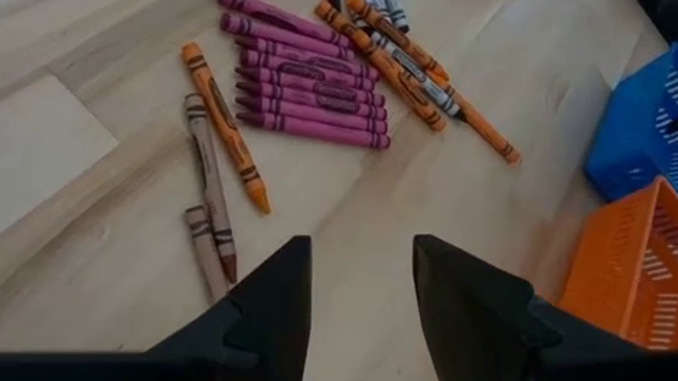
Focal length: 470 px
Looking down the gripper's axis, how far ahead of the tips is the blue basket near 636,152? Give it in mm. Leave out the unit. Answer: 225
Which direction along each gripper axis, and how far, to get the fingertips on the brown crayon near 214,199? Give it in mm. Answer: left 62; down 29; forward 106
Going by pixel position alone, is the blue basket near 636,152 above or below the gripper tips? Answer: above
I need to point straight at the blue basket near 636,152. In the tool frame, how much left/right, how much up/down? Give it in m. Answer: right 0.214; down 0.042
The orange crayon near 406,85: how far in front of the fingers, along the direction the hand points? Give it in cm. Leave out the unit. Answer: 20.1
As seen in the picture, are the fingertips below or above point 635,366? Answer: above
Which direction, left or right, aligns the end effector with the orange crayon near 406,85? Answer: right
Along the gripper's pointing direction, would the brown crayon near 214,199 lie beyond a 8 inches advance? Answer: no
